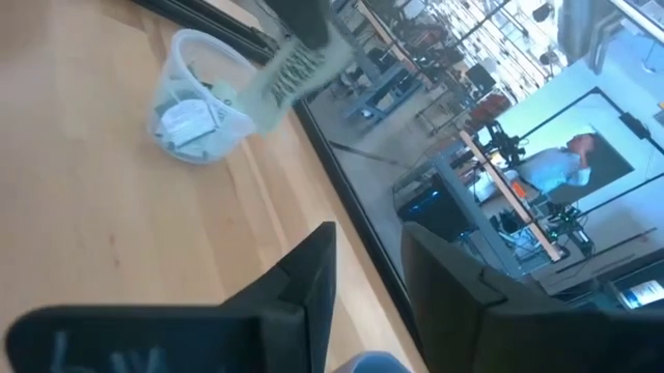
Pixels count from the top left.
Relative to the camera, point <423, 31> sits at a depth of 3.373 m.
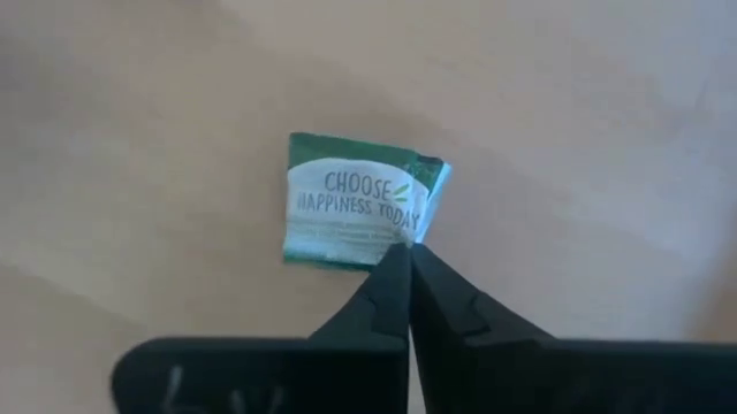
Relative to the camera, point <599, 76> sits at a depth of 0.124 m.
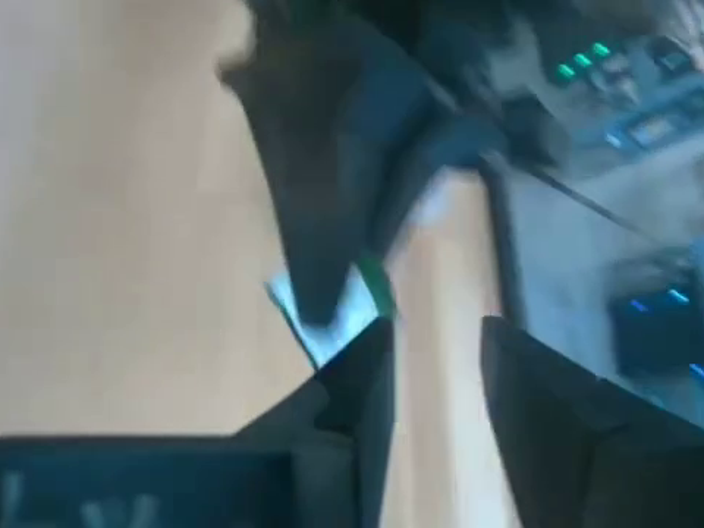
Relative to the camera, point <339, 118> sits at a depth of 0.137 m.
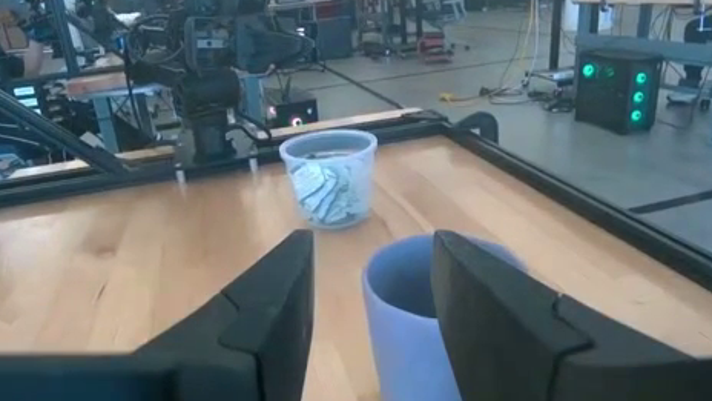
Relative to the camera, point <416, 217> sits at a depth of 0.539 m.
